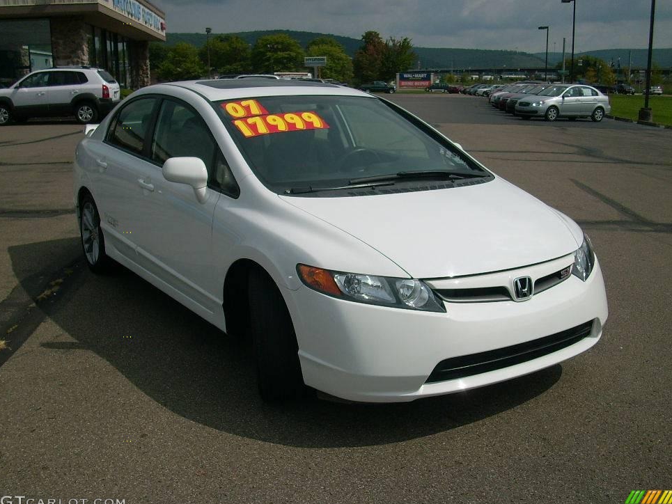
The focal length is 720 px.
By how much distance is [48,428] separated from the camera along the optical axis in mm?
3378

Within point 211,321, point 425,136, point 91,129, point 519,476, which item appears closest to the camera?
point 519,476

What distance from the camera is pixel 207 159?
4.12 meters

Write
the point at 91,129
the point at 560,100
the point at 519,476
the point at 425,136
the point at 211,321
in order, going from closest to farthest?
the point at 519,476, the point at 211,321, the point at 425,136, the point at 91,129, the point at 560,100

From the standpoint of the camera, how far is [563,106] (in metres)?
30.0

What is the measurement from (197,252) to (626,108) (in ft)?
145

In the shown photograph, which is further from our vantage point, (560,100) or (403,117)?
(560,100)

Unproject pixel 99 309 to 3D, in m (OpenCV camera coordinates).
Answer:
(-1.66, 0.40, 5.07)

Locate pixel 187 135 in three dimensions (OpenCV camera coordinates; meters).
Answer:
(-0.90, -0.71, 4.40)

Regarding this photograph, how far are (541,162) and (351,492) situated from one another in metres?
12.1

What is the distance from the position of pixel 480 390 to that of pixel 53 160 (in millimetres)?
11549

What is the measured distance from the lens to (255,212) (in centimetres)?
362

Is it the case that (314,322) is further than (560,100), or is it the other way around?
(560,100)

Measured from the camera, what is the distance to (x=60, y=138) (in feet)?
58.4

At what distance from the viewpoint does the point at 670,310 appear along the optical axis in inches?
200

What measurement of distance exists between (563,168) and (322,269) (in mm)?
10851

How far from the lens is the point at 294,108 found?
14.5 ft

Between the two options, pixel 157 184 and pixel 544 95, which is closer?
pixel 157 184

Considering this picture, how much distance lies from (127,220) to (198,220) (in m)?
1.17

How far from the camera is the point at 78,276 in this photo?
19.4ft

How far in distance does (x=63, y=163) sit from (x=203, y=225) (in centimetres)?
1005

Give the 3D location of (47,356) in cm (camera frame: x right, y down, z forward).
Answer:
(-170, 61, 426)

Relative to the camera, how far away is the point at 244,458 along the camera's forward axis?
312cm
